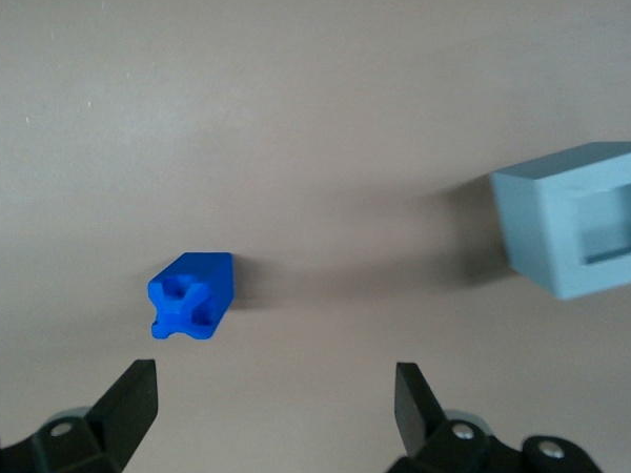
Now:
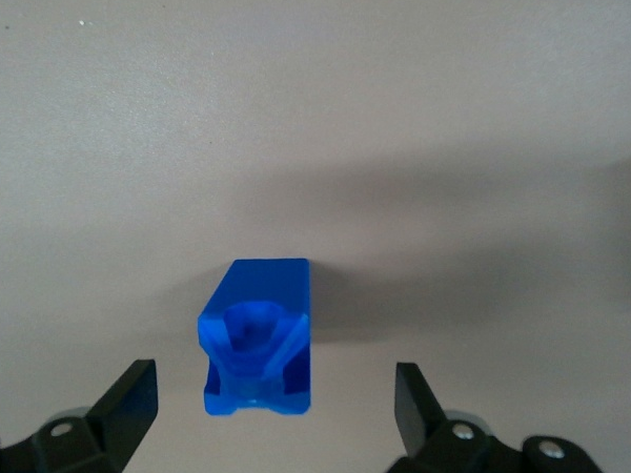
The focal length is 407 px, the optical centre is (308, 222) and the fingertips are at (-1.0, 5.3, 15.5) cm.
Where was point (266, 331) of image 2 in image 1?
[186, 291]
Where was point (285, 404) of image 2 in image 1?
[195, 330]
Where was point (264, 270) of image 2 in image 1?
[199, 259]
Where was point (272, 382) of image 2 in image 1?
[185, 316]
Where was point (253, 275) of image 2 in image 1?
[192, 262]
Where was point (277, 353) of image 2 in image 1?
[189, 302]
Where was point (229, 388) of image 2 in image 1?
[163, 321]
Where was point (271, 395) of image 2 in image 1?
[185, 325]
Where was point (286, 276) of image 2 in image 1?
[214, 263]
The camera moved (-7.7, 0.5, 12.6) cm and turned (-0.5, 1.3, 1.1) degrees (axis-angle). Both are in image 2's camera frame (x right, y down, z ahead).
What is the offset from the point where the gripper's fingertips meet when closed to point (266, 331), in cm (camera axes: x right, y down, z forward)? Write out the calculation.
Match in image 1: (186, 291)
Lens distortion: small
With the camera's turn undone = (186, 291) rotated by (0.5, -1.3, -1.1) degrees = (177, 290)
Shift in x = 177 - 266 = -89 px
Pixels from centre = 177 - 308 = -131 px
Depth = (focal length × move right - pixels from centre × move ahead) / shift = (407 × (-7.7) - (-131) × 12.6) / (-89) = (-3133.9 - (-1650.6)) / (-89) = -1483.3 / (-89) = 16.7 cm
Right of the camera = (x - centre x) × depth / focal length = (266 - 308) × 16.7 / 407 = -1.7 cm
Down from the camera = (y - centre y) × depth / focal length = (331 - 222) × 16.7 / 407 = 4.5 cm
From the fingertips = (right, down, depth) - fingertips = (-1.7, 4.5, 16.7) - (-1.0, 5.3, 15.5) = (-0.7, -0.8, 1.2) cm
Between the fingers? maybe
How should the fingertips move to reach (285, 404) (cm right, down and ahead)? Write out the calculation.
Match in image 1: (195, 330)
Lens distortion: small
With the camera's turn undone = (195, 330) rotated by (0.5, -1.3, -1.1) degrees = (187, 329)
Shift in x = 187 - 285 = -98 px
Pixels from centre = 187 - 308 = -121 px
Depth = (focal length × move right - pixels from centre × move ahead) / shift = (407 × (-7.7) - (-121) × 12.6) / (-98) = (-3133.9 - (-1524.6)) / (-98) = -1609.3 / (-98) = 16.4 cm
Right of the camera = (x - centre x) × depth / focal length = (285 - 308) × 16.4 / 407 = -0.9 cm
Down from the camera = (y - centre y) × depth / focal length = (404 - 222) × 16.4 / 407 = 7.3 cm
From the fingertips = (right, down, depth) - fingertips = (-0.9, 7.3, 16.4) - (-1.0, 5.3, 15.5) = (0.1, 2.0, 0.9) cm
Between the fingers? no
